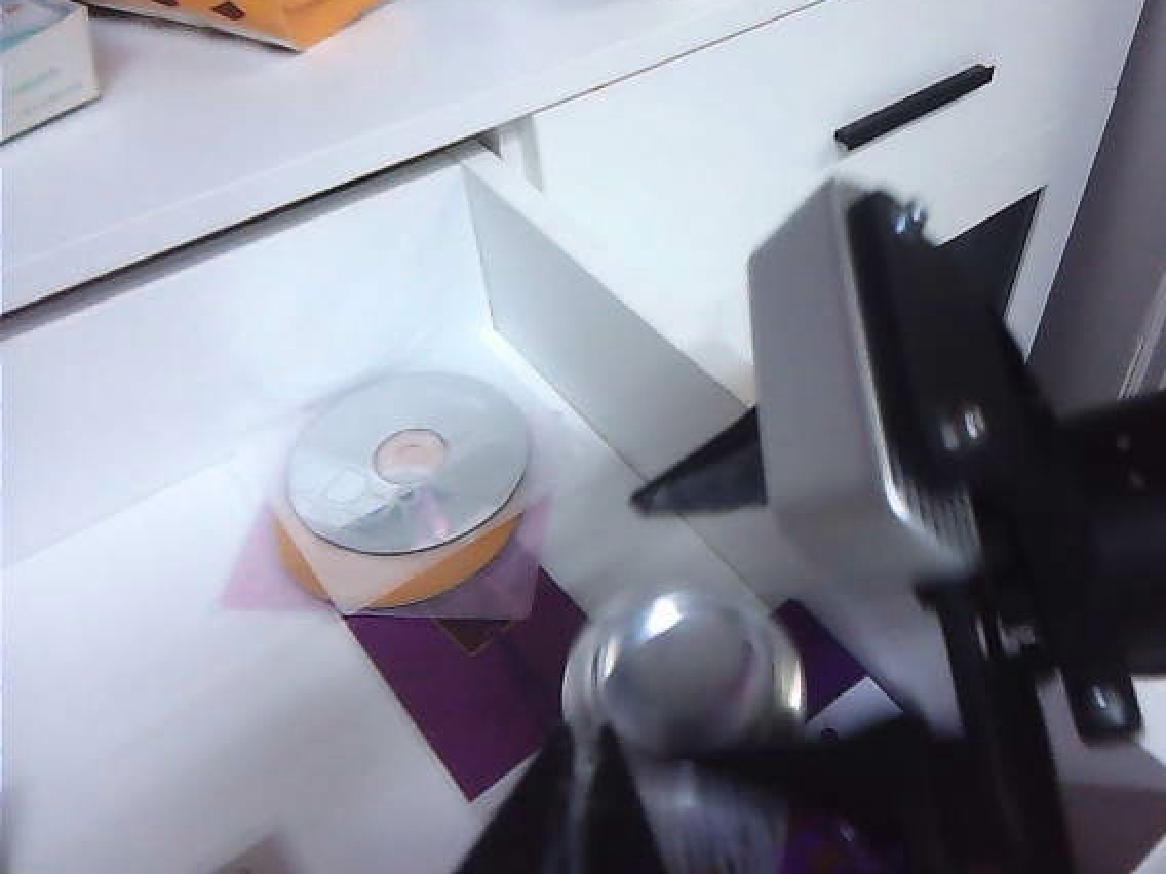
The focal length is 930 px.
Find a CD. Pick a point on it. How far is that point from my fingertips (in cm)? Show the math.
Where the fingertips would meet: at (583, 757), depth ≈ 9.5 cm
CD: at (413, 458), depth ≈ 47.1 cm
Forward = object depth - fingertip depth = 47.1 - 9.5 = 37.6 cm
Right of the fingertips ≈ -12.2 cm
Down from the fingertips ≈ 0.0 cm
Total distance = √(forward² + right² + down²) = √(37.6² + (-12.2)² + 0.0²) = 39.5 cm
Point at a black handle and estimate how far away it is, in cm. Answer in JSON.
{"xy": [965, 83], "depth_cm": 67.3}
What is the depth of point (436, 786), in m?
0.364
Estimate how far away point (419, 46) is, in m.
0.473
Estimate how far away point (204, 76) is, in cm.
45.4
